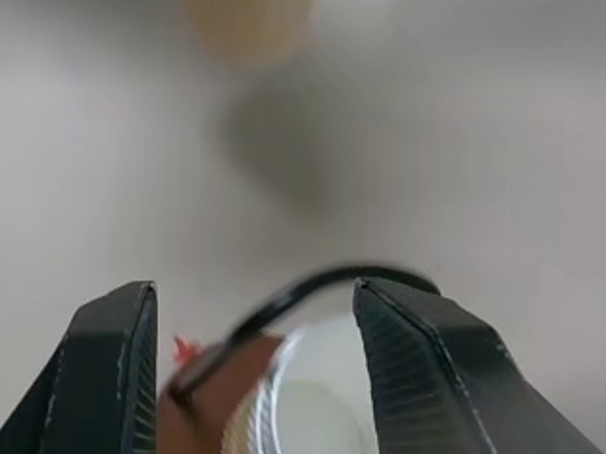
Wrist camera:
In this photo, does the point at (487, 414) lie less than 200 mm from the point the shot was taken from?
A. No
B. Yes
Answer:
B. Yes
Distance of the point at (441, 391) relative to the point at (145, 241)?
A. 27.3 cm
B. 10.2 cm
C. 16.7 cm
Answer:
A. 27.3 cm
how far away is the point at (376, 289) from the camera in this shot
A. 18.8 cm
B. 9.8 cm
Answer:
B. 9.8 cm
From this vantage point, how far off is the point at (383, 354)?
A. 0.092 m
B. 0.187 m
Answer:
A. 0.092 m
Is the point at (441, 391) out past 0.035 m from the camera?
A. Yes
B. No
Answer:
A. Yes
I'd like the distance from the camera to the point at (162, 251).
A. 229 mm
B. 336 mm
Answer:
B. 336 mm
